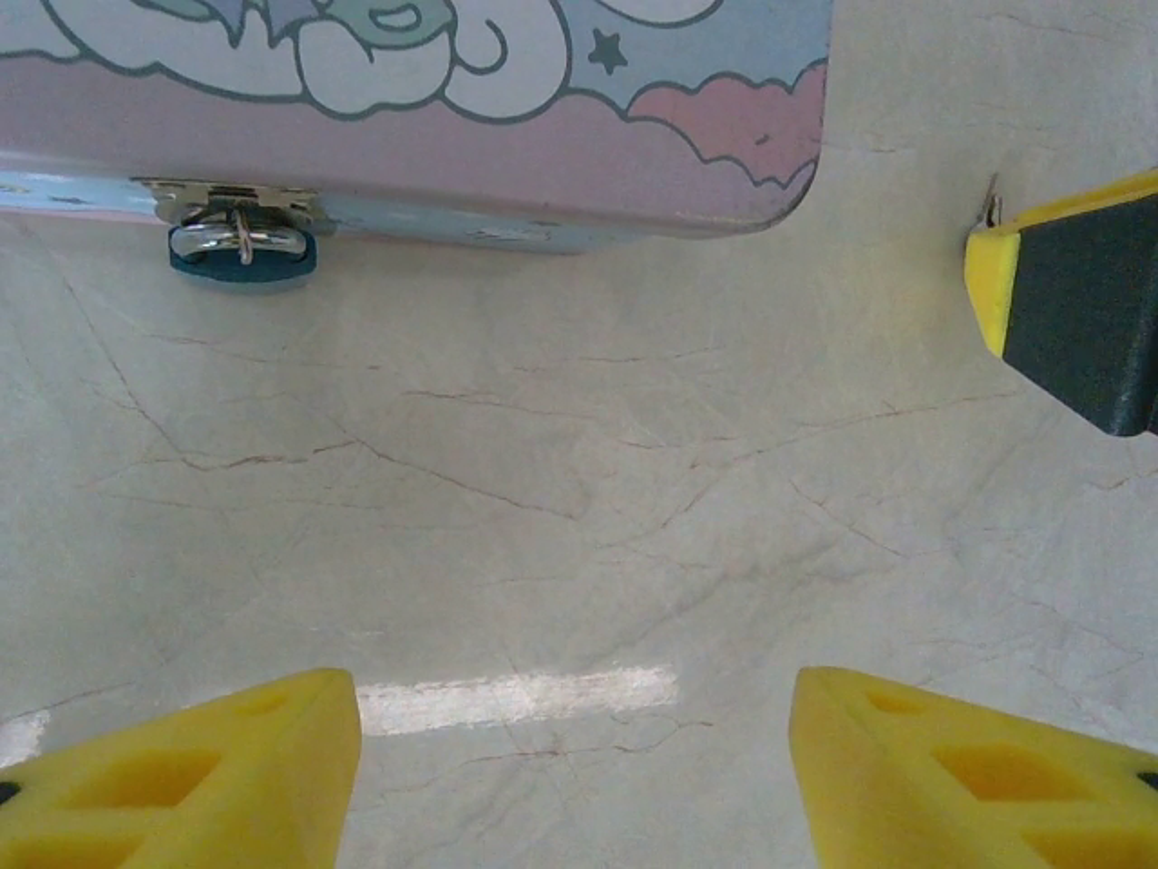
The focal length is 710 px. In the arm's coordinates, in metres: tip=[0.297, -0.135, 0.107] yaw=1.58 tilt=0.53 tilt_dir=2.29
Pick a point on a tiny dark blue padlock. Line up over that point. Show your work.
Tiny dark blue padlock: at (241, 250)
Where the gripper would land: (422, 542)
Offset right in the picture: about -0.037 m
Offset up in the picture: about 0.064 m
Picture right, in the arm's axes = (cos(yaw), sin(yaw)) = (cos(1.58), sin(1.58)) = (-0.009, 1.000)
Picture up, in the arm's axes = (-sin(yaw), cos(yaw)) = (-1.000, -0.009)
Move = offset right * picture right + offset up * picture up = -0.037 * (-0.009, 1.000) + 0.064 * (-1.000, -0.009) = (-0.064, -0.038) m
Target = tip + move = (0.297, -0.135) + (-0.064, -0.038) = (0.233, -0.173) m
Distance to move = sqrt((-0.064)^2 + (-0.038)^2) = 0.074 m
Lined up already (within 0.02 m)? 0.074 >= 0.02, so no
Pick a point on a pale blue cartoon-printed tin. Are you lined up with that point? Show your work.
Pale blue cartoon-printed tin: at (545, 127)
Where the gripper would land: (422, 542)
Offset right in the picture: about 0.002 m
Offset up in the picture: about 0.077 m
Picture right, in the arm's axes = (cos(yaw), sin(yaw)) = (cos(1.58), sin(1.58)) = (-0.009, 1.000)
Picture up, in the arm's axes = (-sin(yaw), cos(yaw)) = (-1.000, -0.009)
Move = offset right * picture right + offset up * picture up = 0.002 * (-0.009, 1.000) + 0.077 * (-1.000, -0.009) = (-0.077, 0.001) m
Target = tip + move = (0.297, -0.135) + (-0.077, 0.001) = (0.220, -0.134) m
Distance to move = sqrt((-0.077)^2 + 0.001^2) = 0.077 m
Lined up (within 0.02 m)? 0.077 >= 0.02, so no
